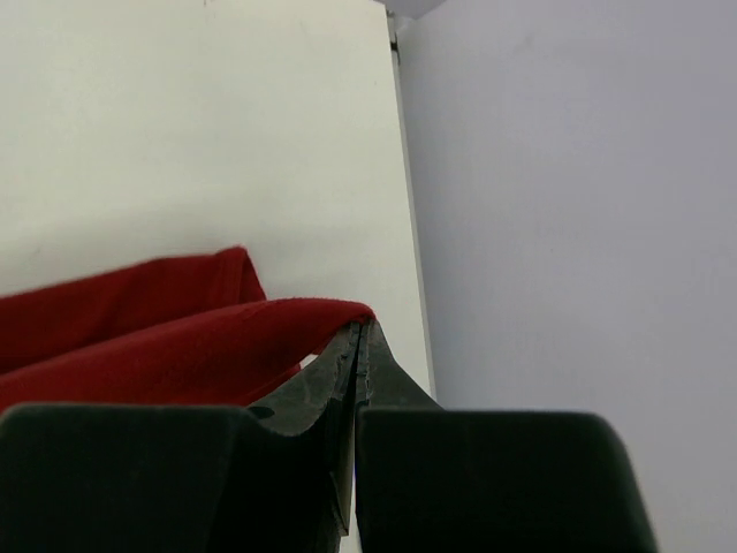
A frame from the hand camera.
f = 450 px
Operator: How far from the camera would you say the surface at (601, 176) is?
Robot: about 311 millimetres
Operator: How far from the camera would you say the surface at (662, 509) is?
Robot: about 308 millimetres
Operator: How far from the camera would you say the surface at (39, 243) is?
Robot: about 217 millimetres
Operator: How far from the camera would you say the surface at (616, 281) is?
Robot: about 312 millimetres
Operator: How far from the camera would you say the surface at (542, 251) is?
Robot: about 351 millimetres
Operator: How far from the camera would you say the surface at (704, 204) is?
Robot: about 268 millimetres
